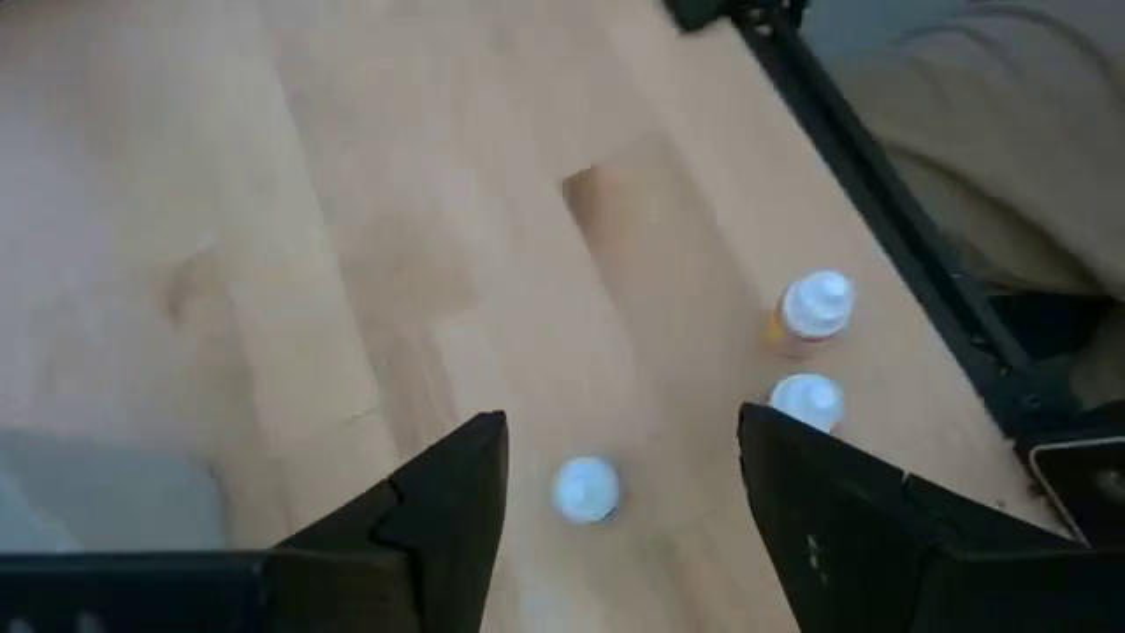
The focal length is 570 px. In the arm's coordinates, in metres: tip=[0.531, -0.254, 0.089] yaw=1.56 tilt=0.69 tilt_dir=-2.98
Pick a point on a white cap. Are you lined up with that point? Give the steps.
White cap: at (586, 487)
Spot straight below the gripper: (635, 461)
Gap right in the image ≈ -0.012 m
Gap up in the image ≈ -0.010 m
Image right, in the arm's axes = (cos(yaw), sin(yaw)) = (cos(1.56), sin(1.56)) = (0.011, 1.000)
Image up, in the arm's axes = (-sin(yaw), cos(yaw)) = (-1.000, 0.011)
Move = gap right · image right + gap up · image up = -0.012 · (0.011, 1.000) + (-0.010) · (-1.000, 0.011) = (0.010, -0.012) m
Target = tip + move = (0.531, -0.254) + (0.010, -0.012) = (0.541, -0.266) m
Length of the move = √(0.010² + (-0.012)²) = 0.016 m
Lined up (within 0.02 m)? 0.016 < 0.02, so yes
